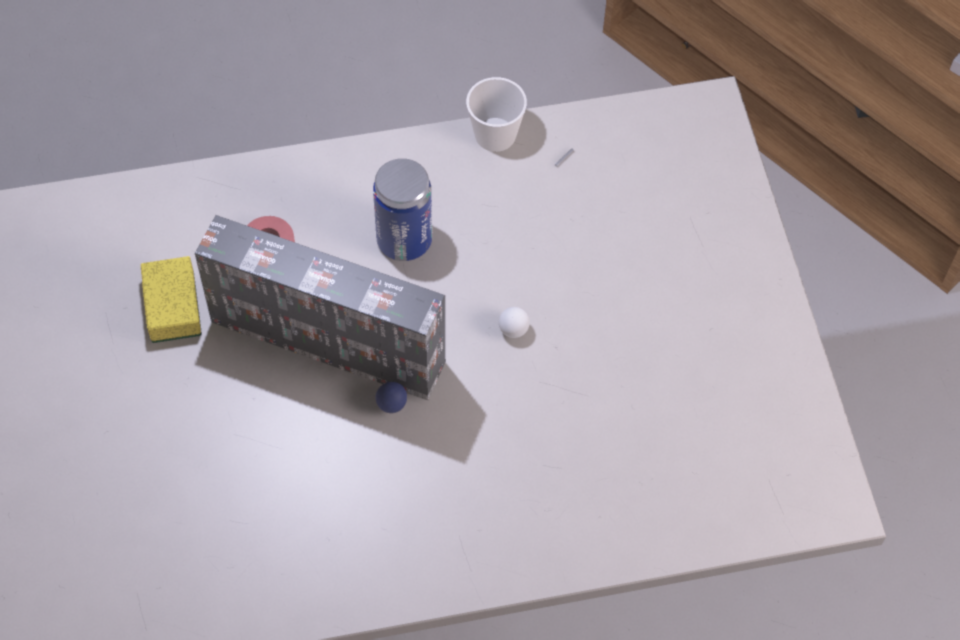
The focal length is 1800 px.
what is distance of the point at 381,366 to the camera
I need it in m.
2.25m
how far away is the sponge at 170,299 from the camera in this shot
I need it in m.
2.31m
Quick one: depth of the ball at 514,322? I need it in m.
2.30m
